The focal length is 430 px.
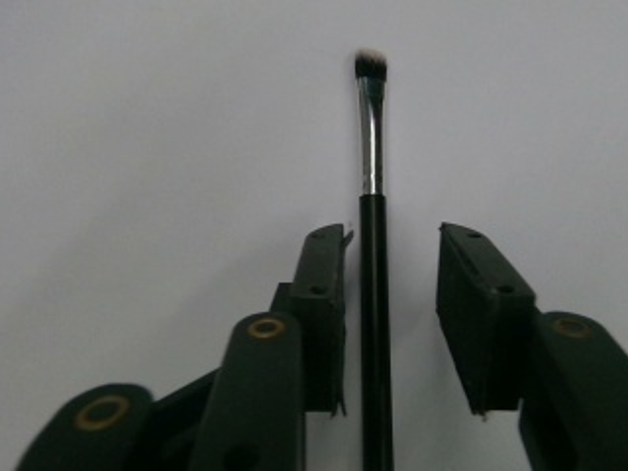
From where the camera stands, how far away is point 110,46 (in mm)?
149

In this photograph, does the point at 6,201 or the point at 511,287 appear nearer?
the point at 511,287

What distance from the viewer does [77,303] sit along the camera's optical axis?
0.12 m

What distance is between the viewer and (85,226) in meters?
0.13

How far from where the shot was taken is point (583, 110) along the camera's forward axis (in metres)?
0.13

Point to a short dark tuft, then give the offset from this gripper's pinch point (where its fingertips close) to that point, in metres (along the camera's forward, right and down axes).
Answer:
(371, 67), offset (0.024, 0.000, -0.061)

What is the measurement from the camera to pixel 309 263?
3.28 inches

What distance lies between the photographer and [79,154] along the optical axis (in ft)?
0.45

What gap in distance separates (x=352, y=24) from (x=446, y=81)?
0.04 m

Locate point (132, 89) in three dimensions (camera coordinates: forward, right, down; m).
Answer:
(0.143, -0.059, -0.048)

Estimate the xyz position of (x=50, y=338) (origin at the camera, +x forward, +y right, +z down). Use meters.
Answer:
(0.120, -0.071, 0.028)

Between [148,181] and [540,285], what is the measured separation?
0.389 ft

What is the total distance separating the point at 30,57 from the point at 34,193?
0.05 m

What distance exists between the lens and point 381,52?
0.463 feet

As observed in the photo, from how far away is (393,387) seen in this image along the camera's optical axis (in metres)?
0.11

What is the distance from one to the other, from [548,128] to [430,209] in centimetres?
4.8

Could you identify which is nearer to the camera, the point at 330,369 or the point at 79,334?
the point at 330,369
